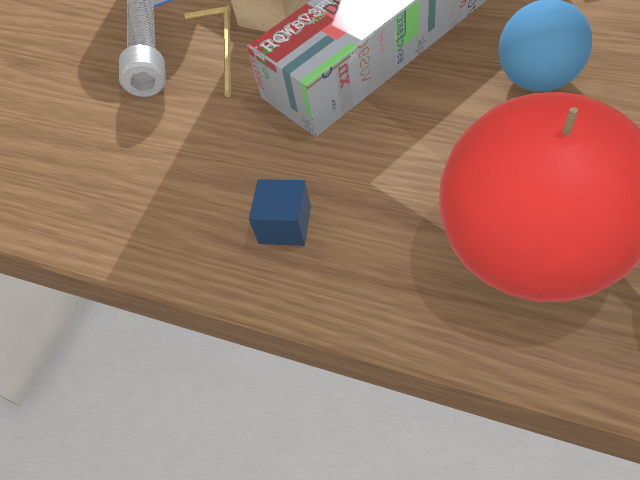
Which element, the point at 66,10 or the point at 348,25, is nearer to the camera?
the point at 348,25

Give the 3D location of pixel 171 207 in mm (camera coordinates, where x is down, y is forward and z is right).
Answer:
(-16, 295, -73)

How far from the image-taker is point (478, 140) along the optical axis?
21.2 centimetres

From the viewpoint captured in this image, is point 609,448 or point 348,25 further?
point 348,25

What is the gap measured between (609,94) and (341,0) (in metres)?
0.142

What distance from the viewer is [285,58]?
0.944 feet

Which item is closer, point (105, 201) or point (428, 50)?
point (105, 201)

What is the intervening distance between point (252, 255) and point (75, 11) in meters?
0.236

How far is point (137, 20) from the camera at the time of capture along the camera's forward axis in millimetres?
348

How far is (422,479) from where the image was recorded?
2.606 feet

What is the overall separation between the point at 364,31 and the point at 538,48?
8.1 centimetres

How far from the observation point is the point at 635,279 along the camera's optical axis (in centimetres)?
24.5

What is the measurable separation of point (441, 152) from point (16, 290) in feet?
2.502

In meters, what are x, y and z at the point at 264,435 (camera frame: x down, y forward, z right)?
(0.278, 0.852, -0.079)

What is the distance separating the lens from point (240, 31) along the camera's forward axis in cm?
36.1

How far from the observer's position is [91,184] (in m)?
0.310

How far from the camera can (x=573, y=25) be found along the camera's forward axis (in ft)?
0.891
